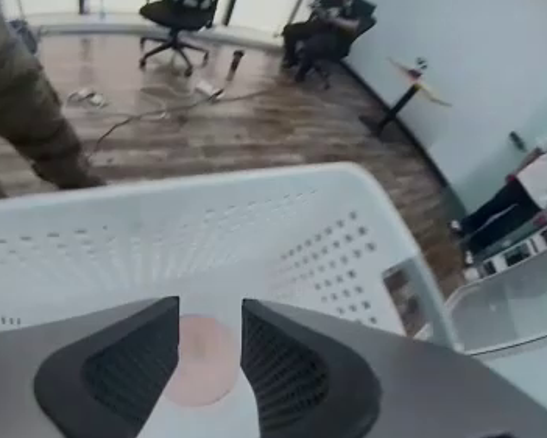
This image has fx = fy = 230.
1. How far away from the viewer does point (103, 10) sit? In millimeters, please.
Somewhere near 1477 mm.
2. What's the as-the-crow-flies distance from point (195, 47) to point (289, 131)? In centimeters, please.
I get 120.2 cm.
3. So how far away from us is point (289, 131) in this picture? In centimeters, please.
The camera is 185.6 cm from point (289, 131).
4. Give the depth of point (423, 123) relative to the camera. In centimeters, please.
I'd estimate 273.6 cm.
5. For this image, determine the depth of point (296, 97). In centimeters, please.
It's 222.4 cm away.
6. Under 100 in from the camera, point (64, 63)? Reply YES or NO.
YES.
